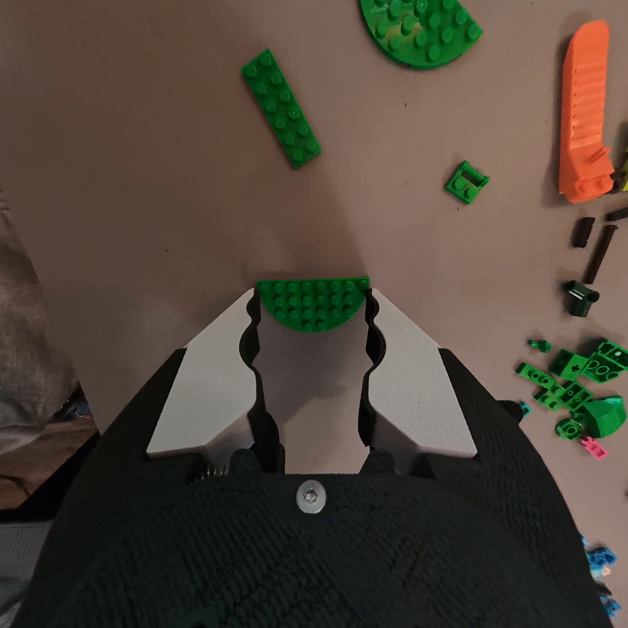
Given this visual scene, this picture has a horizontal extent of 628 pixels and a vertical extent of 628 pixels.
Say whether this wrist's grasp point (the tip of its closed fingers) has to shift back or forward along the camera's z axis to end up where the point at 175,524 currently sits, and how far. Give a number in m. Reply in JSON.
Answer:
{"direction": "back", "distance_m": 0.107}

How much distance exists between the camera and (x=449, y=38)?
117 mm

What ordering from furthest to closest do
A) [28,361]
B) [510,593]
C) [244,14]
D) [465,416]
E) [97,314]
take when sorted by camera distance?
1. [28,361]
2. [97,314]
3. [244,14]
4. [465,416]
5. [510,593]

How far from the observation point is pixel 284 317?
0.512 ft

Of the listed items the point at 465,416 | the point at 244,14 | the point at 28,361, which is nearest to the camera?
the point at 465,416

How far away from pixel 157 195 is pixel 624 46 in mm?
234

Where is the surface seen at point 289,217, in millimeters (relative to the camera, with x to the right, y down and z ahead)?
(-13, -53, 144)

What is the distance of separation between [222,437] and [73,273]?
0.157 metres

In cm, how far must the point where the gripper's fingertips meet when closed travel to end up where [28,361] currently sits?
21.7

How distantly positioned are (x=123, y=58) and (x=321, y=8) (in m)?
0.095

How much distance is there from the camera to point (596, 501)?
0.642 ft

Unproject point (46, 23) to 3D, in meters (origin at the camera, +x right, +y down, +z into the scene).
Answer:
(-0.123, -0.133, 0.121)

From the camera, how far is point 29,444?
104.6 cm

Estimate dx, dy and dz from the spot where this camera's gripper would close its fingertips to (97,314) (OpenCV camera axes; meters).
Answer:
(-0.132, 0.014, 0.007)

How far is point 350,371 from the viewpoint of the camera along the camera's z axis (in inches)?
6.69

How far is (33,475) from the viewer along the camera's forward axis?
3.537 feet

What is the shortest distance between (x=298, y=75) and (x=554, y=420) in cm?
25.6

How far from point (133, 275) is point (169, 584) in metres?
0.155

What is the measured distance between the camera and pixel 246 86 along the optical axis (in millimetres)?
127

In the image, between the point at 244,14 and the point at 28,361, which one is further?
the point at 28,361

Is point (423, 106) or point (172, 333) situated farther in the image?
point (172, 333)

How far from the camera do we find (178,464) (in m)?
0.059

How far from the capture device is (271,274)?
0.153 m

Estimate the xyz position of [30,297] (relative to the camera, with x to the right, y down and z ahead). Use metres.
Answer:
(-0.230, -0.013, 0.214)

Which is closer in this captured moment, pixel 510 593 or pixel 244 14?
pixel 510 593

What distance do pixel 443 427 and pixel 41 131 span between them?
0.720ft

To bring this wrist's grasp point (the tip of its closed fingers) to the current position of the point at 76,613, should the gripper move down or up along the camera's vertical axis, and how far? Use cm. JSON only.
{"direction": "down", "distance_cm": 5.6}
